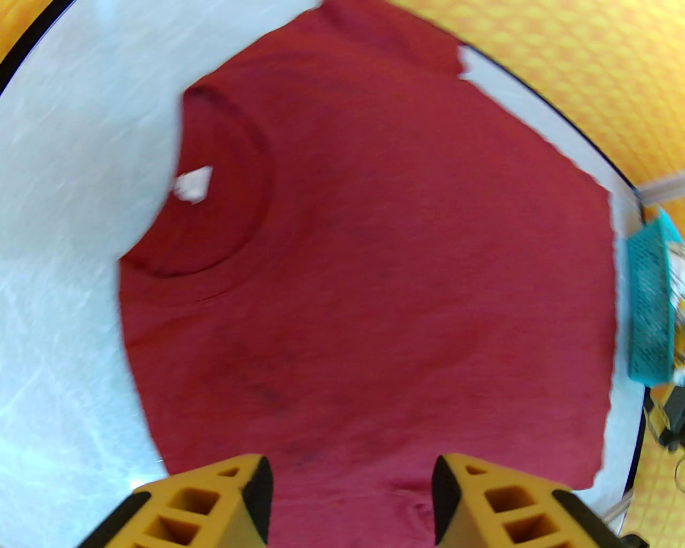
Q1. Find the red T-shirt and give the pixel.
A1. [375, 267]

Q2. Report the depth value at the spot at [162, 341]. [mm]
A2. 219

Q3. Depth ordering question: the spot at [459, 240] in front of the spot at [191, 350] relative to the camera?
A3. No

